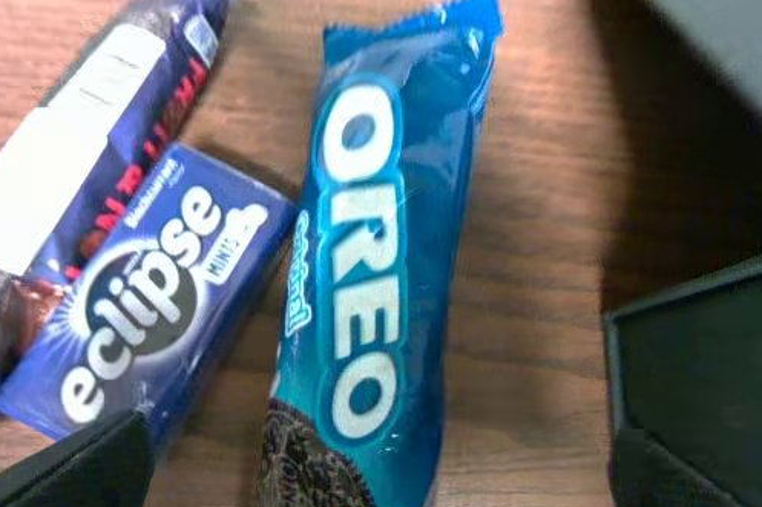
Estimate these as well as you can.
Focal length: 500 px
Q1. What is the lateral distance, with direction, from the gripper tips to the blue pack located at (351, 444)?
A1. Left: 0.004 metres

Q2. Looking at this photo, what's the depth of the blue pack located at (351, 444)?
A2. 0.097 metres

